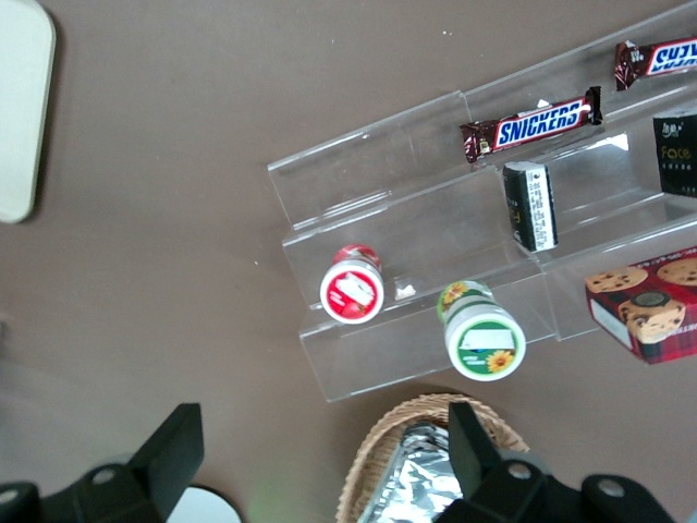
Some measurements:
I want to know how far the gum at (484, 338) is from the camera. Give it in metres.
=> 0.30
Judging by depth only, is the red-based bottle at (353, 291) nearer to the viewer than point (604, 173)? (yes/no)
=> yes
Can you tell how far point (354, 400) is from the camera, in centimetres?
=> 59
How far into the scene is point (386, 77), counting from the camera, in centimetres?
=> 47
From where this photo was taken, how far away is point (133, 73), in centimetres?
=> 49
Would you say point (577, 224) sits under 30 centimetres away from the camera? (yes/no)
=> no
